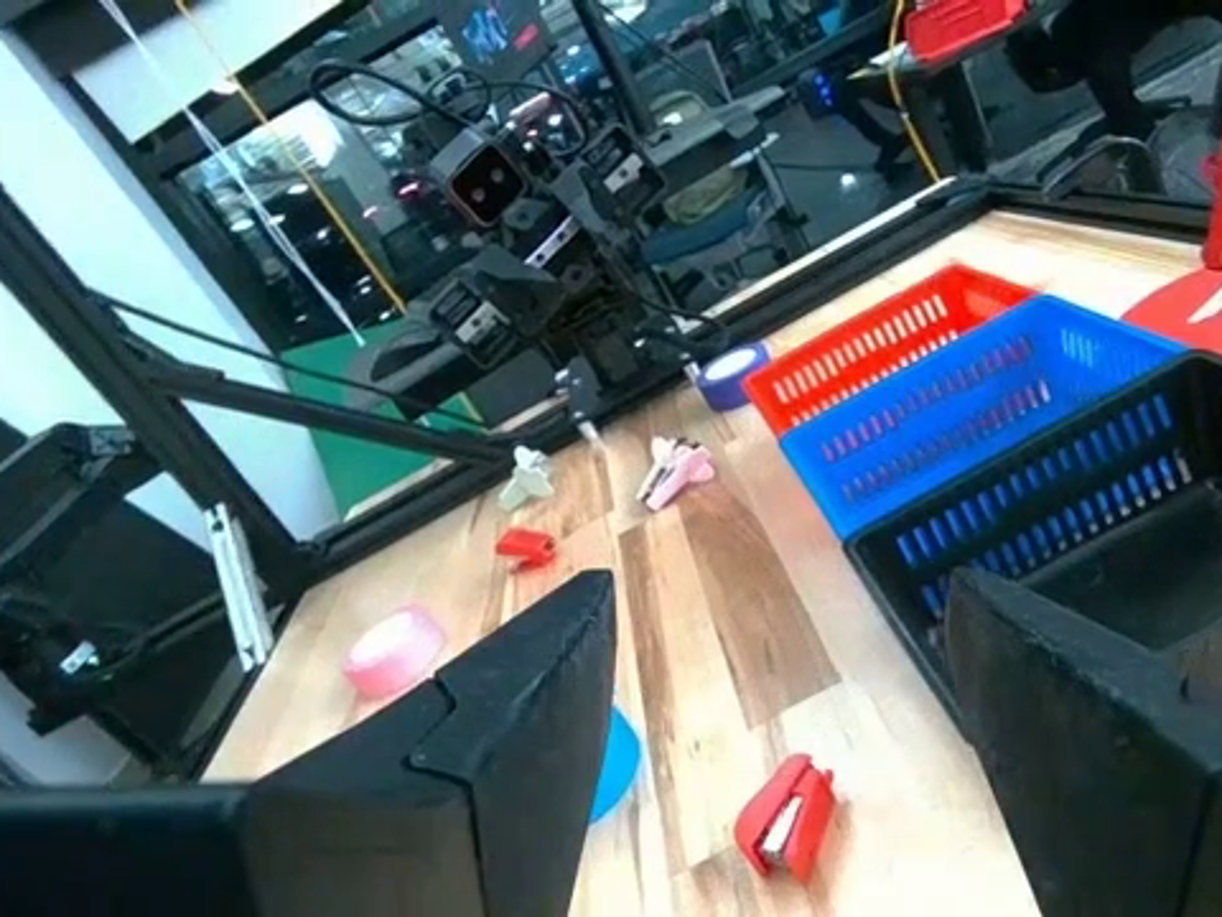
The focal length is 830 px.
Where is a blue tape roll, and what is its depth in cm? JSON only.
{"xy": [719, 380], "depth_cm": 63.8}
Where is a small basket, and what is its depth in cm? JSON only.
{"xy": [884, 340], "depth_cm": 52.3}
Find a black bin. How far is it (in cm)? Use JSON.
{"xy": [1218, 513], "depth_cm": 30.8}
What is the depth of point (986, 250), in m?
0.663
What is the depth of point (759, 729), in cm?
33.2
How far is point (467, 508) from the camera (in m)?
0.734
